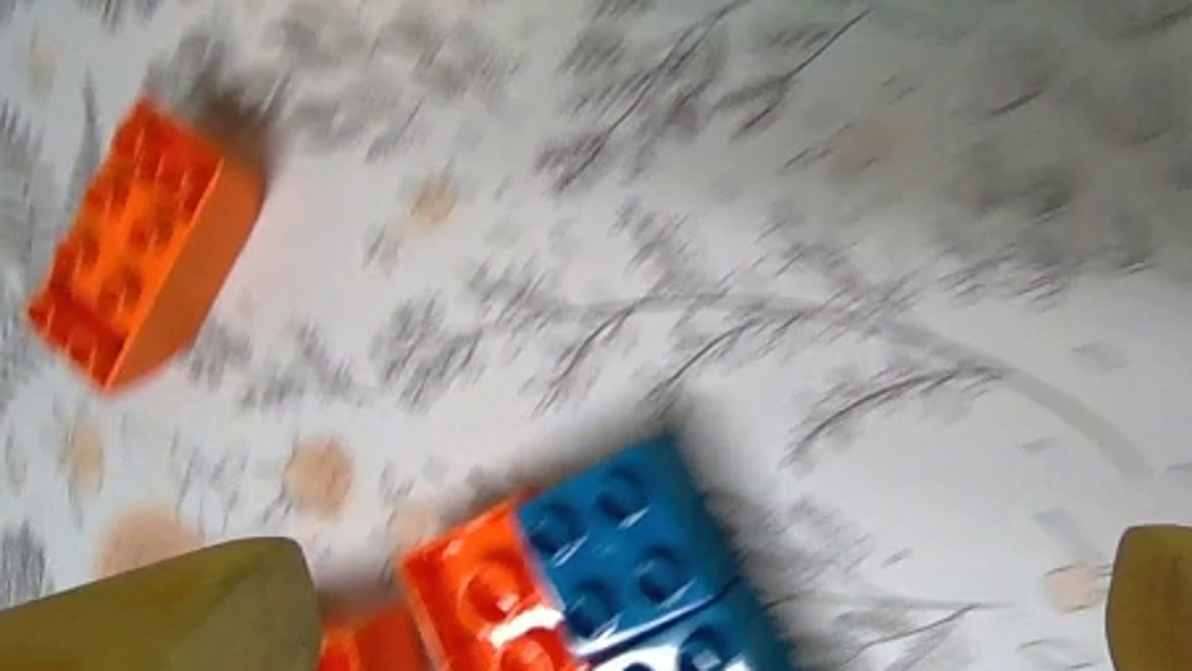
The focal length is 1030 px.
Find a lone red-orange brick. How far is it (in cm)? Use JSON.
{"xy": [146, 243], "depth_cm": 23.1}
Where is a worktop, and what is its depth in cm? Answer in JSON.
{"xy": [1035, 217], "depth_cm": 18.9}
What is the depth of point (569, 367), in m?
0.218
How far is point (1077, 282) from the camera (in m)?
0.186
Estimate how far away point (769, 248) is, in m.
0.205
